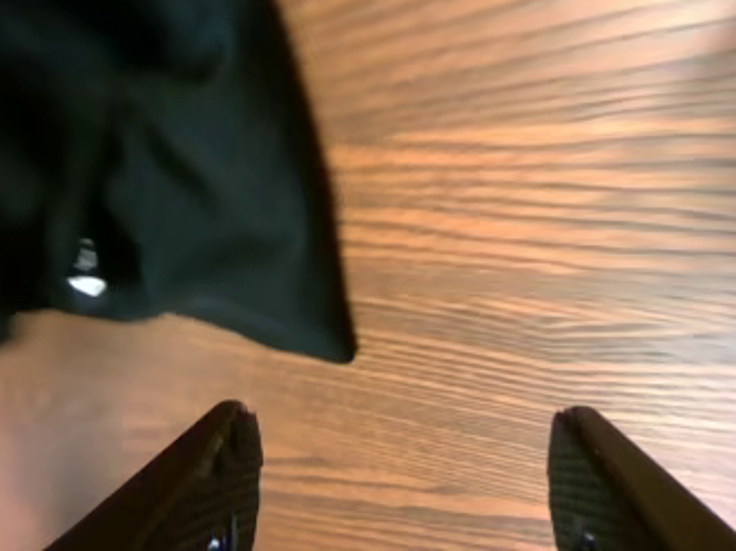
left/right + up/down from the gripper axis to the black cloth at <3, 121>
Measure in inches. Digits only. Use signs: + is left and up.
(7.1, -1.6)
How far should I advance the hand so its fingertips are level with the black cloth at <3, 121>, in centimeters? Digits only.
23.3
